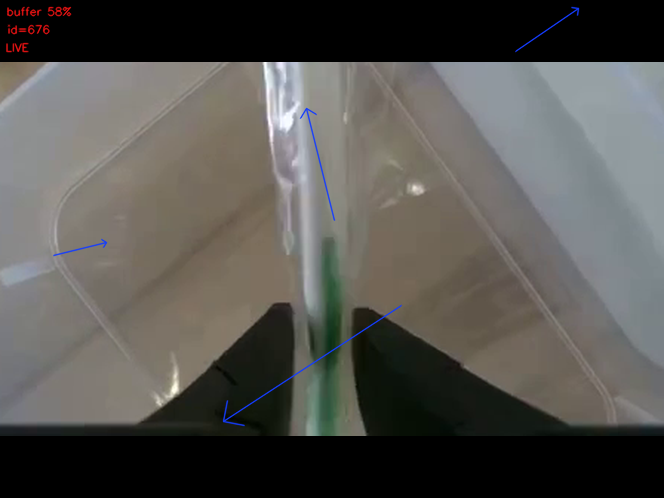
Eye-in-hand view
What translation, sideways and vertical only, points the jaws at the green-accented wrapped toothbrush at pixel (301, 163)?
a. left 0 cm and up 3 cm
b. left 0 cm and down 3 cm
a. left 0 cm and up 3 cm
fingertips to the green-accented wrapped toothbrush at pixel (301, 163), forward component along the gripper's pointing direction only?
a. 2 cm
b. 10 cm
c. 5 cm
c. 5 cm
